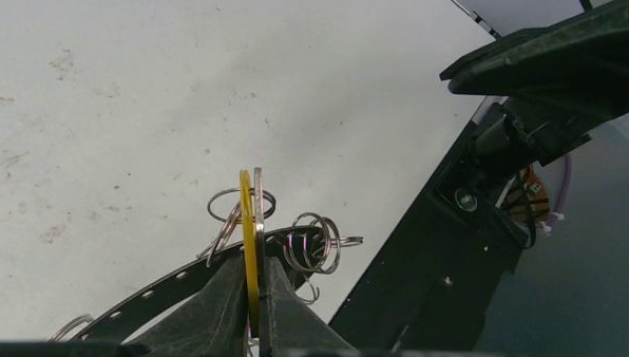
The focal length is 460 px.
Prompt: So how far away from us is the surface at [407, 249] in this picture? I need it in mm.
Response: ~484 millimetres

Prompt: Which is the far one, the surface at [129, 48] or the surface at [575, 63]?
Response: The surface at [129, 48]

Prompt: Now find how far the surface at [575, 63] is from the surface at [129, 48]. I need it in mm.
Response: ~420 millimetres

